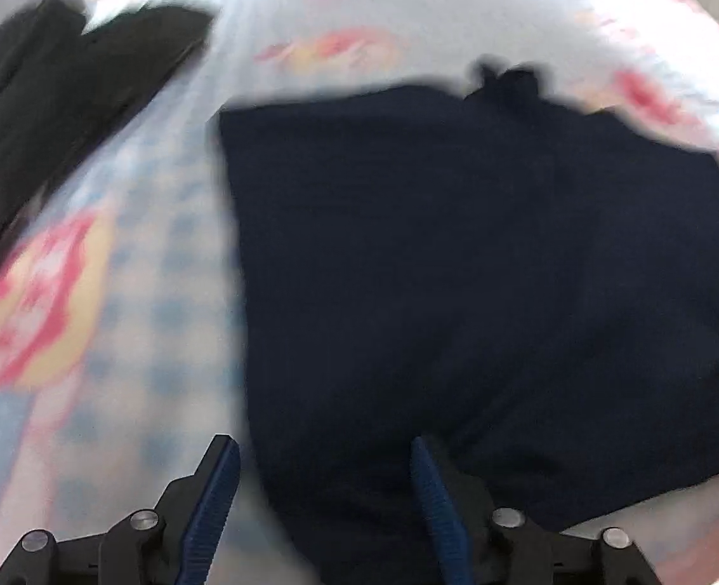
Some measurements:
depth at pixel (54,244): 5.6 inches.
distance from camera to pixel (323,365): 4.4 inches.
camera depth of pixel (605,280): 5.0 inches.
further back: pixel (450,484) or pixel (135,113): Pixel (135,113).
